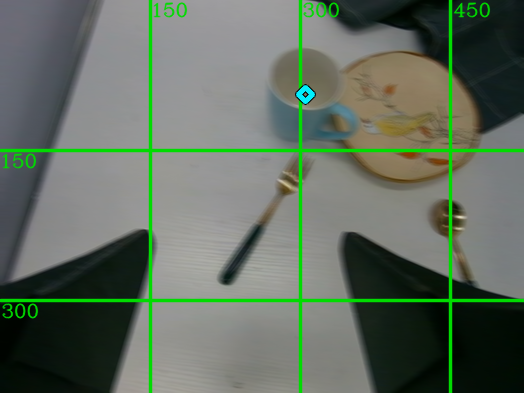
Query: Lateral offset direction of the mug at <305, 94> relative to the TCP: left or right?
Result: Right
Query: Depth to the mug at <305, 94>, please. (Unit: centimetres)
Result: ~41.5 cm
